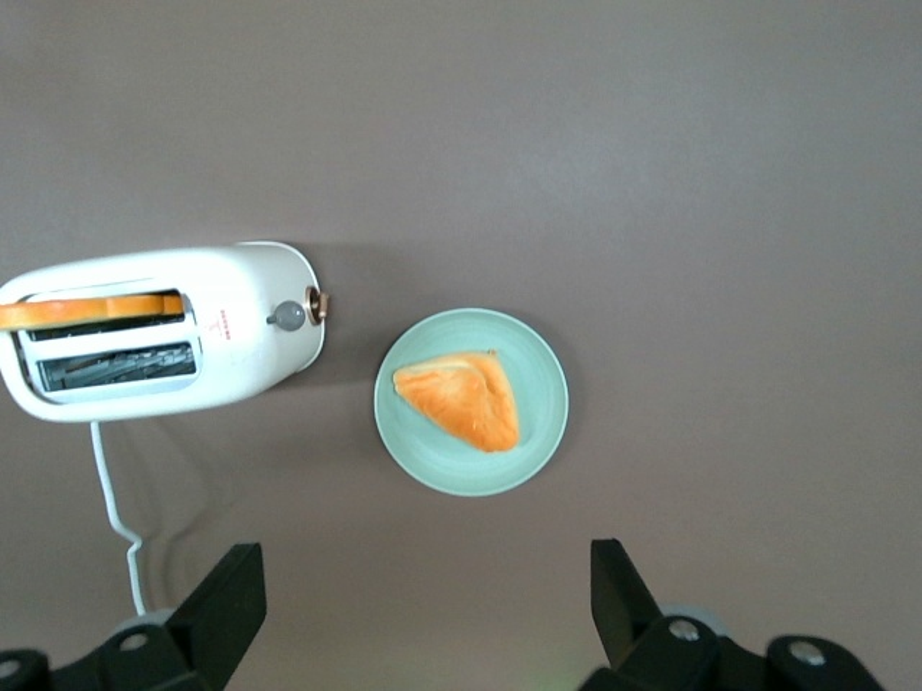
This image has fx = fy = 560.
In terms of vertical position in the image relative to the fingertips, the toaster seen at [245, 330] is further up.
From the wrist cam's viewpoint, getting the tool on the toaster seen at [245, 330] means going up.
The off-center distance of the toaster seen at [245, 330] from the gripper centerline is 161 millimeters to the left.
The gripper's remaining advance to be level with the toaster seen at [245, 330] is 275 millimeters.
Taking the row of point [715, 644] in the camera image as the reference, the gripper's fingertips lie above it.
